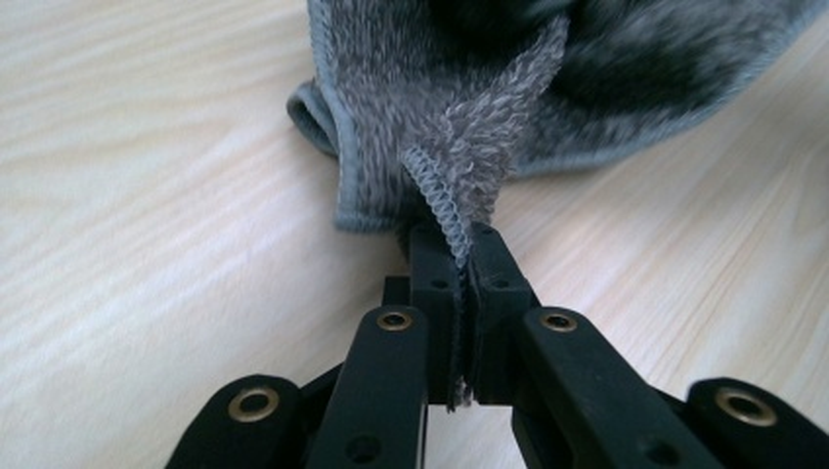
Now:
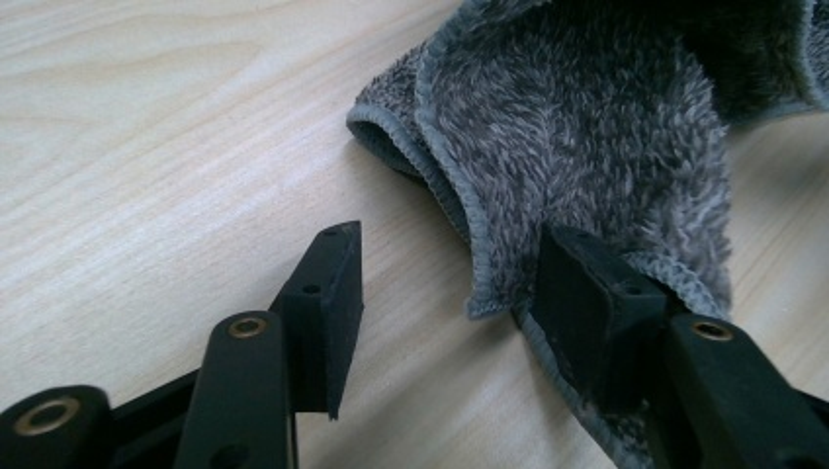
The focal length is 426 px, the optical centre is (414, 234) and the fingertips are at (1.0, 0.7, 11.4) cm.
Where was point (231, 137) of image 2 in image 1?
[202, 210]
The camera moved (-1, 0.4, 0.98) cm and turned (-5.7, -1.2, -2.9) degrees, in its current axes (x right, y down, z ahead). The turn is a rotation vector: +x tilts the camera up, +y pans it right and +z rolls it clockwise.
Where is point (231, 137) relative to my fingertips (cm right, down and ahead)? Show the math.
In image 1: (202, 210)
Lens distortion: small
Corrected for the turn = (202, 210) rotated by (5.7, 1.2, 2.9) degrees = (213, 157)
Parallax in y = 157 - 137 = 20 px
Pixels from centre = 157 - 234 = -77 px
Depth = (focal length · move down - pixels from centre · move ahead) / parallax = (426 · 0.4 - (-77) · 0.98) / 20 = (170.4 - (-75.46)) / 20 = 245.86 / 20 = 12.3 cm
Right of the camera = (x - centre x) · depth / focal length = (231 - 414) · 12.3 / 426 = -5.3 cm
Down from the camera = (y - centre y) · depth / focal length = (137 - 234) · 12.3 / 426 = -2.8 cm
Offset = (right, down, depth) - fingertips = (-5.3, -2.8, 12.3) - (1.0, 0.7, 11.4) = (-6.3, -3.5, 0.9) cm
If I closed now, would that point be between the fingertips? no
